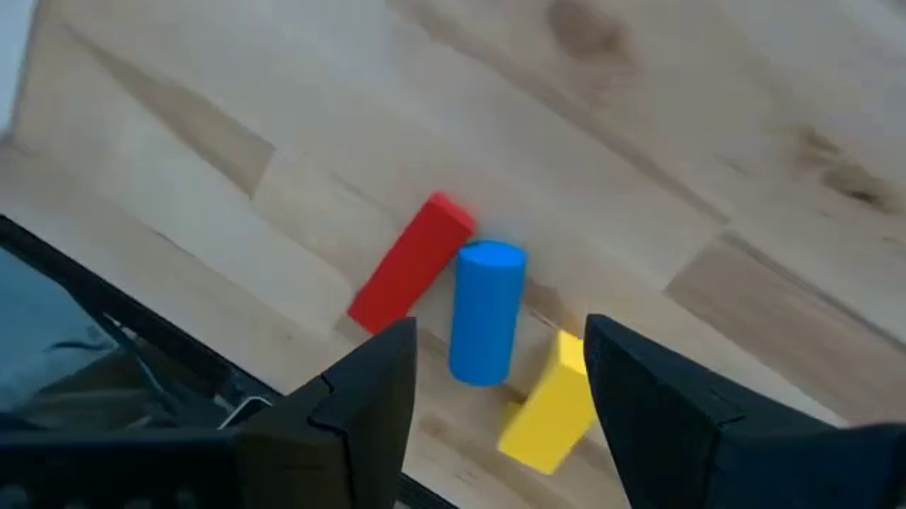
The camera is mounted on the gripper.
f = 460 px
Q1. Compute the offset of the blue cylinder from the fingertips (where they meet when closed) in the camera frame, x right, y down, z forward, in millimetres.
A1. (2, -17, 87)

